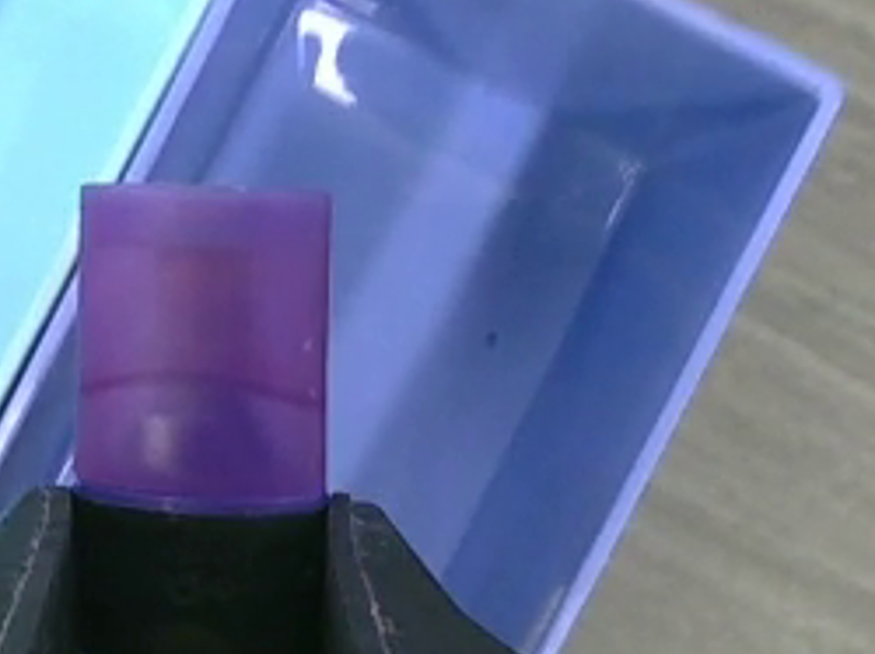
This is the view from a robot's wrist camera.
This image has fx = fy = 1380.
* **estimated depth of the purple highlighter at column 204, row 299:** 0.134 metres
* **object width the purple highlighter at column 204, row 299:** 0.025 metres
